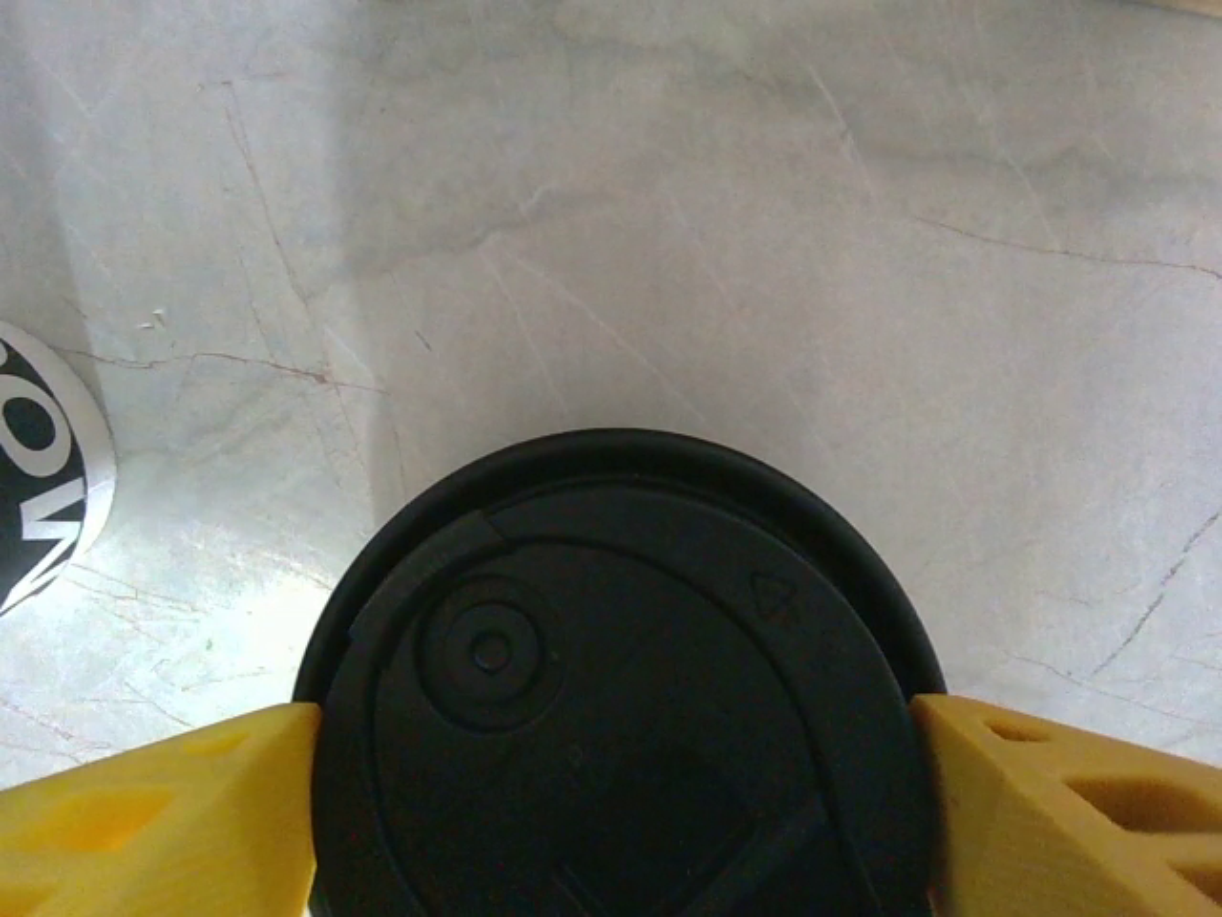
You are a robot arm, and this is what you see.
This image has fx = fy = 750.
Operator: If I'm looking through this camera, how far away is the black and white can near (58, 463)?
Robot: Somewhere near 6 inches.
